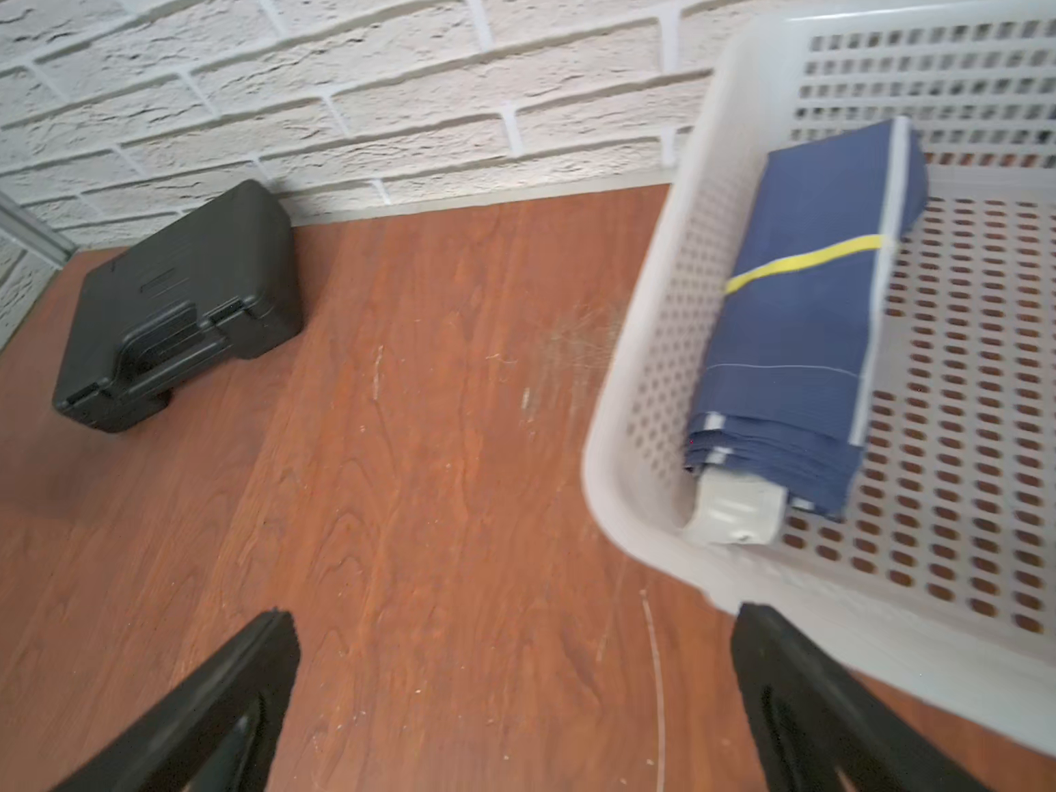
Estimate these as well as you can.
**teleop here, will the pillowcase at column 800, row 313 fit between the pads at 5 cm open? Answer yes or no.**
No.

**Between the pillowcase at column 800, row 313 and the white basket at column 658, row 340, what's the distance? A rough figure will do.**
About 9 cm.

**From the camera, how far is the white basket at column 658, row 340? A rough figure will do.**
About 24 cm.

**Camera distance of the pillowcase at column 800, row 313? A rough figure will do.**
About 26 cm.

